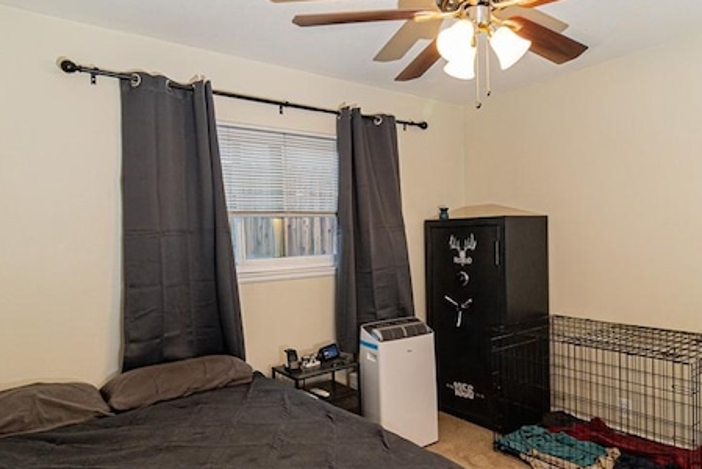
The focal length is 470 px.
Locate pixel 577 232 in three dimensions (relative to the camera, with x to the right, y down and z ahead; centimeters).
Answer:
(164, -1, 335)

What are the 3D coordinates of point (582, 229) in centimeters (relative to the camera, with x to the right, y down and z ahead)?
(166, -3, 333)

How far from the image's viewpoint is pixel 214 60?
2955 millimetres

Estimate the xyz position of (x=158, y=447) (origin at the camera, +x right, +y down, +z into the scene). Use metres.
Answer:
(-0.74, 0.82, 1.78)

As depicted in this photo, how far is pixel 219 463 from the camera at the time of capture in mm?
1649

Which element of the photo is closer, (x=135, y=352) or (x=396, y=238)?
(x=135, y=352)

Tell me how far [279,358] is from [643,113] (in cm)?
285

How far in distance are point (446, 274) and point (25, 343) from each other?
8.92 ft

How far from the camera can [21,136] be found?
2362mm

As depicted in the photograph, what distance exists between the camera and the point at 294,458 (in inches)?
65.8

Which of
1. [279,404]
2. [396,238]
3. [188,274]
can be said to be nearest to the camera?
[279,404]

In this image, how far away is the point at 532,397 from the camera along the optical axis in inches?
131

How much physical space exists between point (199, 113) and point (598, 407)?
128 inches

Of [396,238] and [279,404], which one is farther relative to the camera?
[396,238]

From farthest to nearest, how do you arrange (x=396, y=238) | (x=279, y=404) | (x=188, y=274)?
1. (x=396, y=238)
2. (x=188, y=274)
3. (x=279, y=404)

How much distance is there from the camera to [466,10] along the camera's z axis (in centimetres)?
159

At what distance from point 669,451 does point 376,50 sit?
2982 millimetres

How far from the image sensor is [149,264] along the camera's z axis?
257 centimetres

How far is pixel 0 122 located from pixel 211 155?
3.18 feet

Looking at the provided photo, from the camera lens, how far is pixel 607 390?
314 centimetres

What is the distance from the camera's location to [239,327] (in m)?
2.76

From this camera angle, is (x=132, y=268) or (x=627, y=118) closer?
(x=132, y=268)

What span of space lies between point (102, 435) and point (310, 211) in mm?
1872
